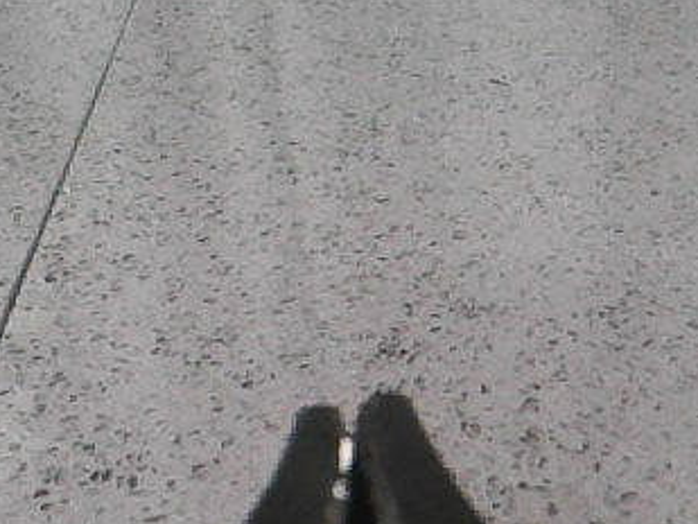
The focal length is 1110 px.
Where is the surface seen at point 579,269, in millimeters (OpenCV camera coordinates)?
(53, 2, 257)

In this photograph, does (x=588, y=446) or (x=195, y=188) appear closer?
(x=588, y=446)

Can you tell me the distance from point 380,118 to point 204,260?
0.083 metres

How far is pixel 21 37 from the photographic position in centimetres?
37.3

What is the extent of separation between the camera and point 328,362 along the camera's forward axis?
9.12 inches

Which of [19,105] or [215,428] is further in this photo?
[19,105]

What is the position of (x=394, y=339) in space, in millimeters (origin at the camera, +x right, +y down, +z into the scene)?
(10, 16, 237)

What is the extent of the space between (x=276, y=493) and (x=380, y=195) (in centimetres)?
19.5

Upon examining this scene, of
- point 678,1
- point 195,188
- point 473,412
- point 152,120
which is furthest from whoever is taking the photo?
point 678,1

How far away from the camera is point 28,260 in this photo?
26.5cm

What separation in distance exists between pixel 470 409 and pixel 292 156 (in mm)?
109

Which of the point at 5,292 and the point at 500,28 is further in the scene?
the point at 500,28

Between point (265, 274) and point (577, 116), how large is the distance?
0.115 m

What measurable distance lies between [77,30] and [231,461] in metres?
0.217

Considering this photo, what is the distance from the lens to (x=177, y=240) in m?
0.270

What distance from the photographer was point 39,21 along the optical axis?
384mm

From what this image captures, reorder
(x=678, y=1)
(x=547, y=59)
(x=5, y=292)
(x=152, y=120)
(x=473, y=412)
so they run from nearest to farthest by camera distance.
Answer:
(x=473, y=412) < (x=5, y=292) < (x=152, y=120) < (x=547, y=59) < (x=678, y=1)

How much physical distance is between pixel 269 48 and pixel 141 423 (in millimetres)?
178

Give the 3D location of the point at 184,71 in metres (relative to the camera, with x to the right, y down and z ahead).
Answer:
(-0.052, -0.061, 0.350)

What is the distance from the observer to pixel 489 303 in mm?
247

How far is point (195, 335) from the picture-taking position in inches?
9.45

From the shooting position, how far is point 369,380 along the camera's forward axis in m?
0.227

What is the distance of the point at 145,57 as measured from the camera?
14.17 inches
